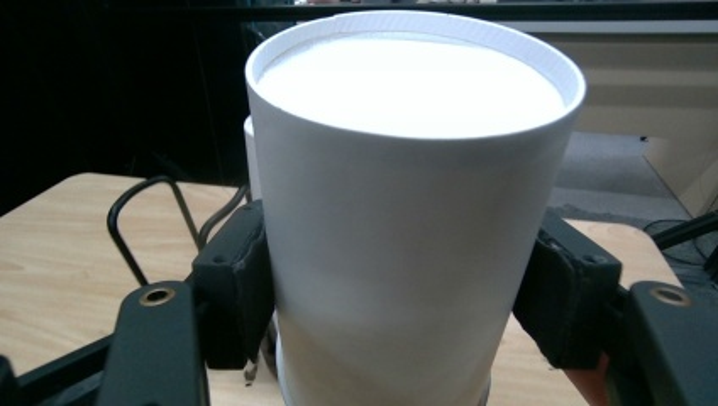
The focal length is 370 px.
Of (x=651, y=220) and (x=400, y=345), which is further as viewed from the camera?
(x=651, y=220)

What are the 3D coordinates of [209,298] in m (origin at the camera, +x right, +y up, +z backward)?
(-0.027, -0.017, -0.067)

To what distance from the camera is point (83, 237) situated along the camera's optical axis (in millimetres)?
451

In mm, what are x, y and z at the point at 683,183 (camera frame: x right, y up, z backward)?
(1372, 80, -1540)

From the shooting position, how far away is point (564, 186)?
1676 mm

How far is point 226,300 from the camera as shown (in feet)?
0.22

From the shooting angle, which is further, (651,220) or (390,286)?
(651,220)

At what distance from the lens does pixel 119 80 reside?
1.30m

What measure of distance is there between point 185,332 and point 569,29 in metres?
1.50

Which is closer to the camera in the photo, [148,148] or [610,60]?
[610,60]

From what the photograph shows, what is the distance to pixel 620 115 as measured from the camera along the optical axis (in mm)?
1325

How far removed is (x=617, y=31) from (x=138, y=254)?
4.850ft

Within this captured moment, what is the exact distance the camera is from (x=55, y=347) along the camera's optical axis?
0.32 m

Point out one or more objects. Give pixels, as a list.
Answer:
- white paper cup (407, 220)

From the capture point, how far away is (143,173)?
1.49 meters

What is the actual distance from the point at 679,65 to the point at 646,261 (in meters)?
1.24

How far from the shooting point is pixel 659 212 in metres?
1.49

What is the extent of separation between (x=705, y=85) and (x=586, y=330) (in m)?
1.65
